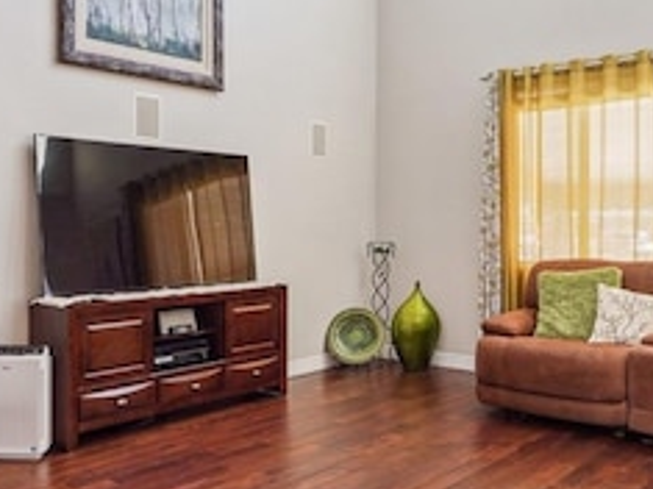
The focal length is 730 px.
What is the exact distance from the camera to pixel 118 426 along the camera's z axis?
424cm

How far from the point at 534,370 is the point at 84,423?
8.32 ft

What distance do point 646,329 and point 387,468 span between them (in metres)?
1.91

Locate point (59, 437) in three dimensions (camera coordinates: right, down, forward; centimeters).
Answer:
(-137, 99, 389)

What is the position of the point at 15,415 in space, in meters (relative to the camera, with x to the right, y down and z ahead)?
(-1.54, 0.84, 3.75)

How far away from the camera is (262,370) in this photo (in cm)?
495

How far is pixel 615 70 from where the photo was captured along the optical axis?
16.2 ft

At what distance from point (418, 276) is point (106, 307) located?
9.30ft

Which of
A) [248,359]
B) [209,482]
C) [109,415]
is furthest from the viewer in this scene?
[248,359]

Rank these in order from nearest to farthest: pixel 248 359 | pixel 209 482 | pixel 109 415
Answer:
1. pixel 209 482
2. pixel 109 415
3. pixel 248 359

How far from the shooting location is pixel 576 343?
4.36 metres

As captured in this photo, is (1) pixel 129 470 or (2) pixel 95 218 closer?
(1) pixel 129 470

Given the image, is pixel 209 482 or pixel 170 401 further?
pixel 170 401

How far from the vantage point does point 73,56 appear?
4259 millimetres

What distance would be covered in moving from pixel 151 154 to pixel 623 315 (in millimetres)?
3075

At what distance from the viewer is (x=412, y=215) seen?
6.12 meters

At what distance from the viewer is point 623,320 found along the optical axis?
4.40 metres

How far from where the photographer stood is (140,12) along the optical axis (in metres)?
4.60

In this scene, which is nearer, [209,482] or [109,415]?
[209,482]

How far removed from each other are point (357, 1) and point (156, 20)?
6.89 ft

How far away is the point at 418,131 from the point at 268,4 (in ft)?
5.30

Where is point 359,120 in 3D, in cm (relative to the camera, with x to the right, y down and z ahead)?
(30, -107, 618)

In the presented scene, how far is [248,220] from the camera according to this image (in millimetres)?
5168
